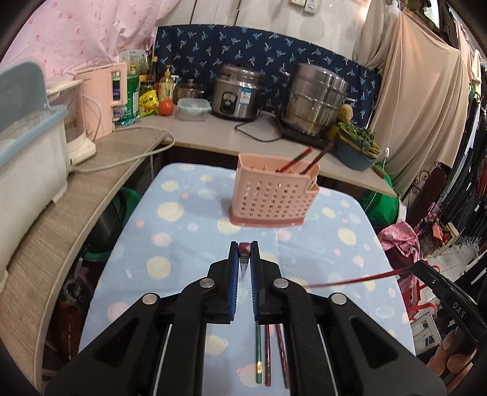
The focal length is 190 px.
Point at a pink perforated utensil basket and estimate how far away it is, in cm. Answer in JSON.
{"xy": [274, 195], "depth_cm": 37.4}
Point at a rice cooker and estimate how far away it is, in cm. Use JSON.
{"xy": [236, 91], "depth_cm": 73.3}
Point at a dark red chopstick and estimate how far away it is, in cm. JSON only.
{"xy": [244, 259], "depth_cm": 12.0}
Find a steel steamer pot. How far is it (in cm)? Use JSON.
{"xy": [313, 97], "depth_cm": 66.3}
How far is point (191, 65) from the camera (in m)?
0.90
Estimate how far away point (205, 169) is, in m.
0.56
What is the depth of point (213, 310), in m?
0.07
